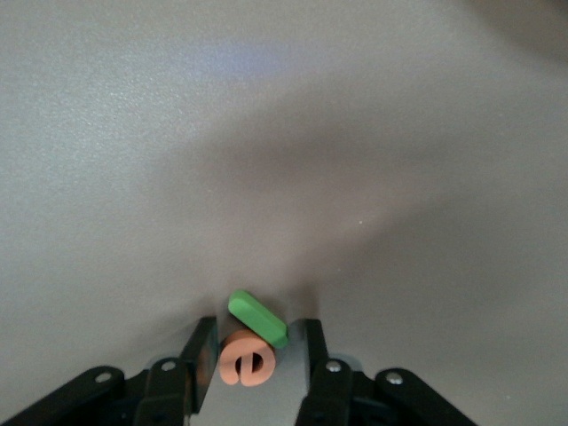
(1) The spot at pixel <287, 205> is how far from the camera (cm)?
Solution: 14.4
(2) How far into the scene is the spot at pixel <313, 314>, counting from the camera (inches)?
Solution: 6.2
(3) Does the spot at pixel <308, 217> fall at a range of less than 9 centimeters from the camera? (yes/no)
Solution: no
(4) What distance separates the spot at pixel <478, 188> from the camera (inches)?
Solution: 5.8
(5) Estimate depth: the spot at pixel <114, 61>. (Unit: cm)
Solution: 12.8
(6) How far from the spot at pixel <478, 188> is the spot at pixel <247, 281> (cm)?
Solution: 10.8
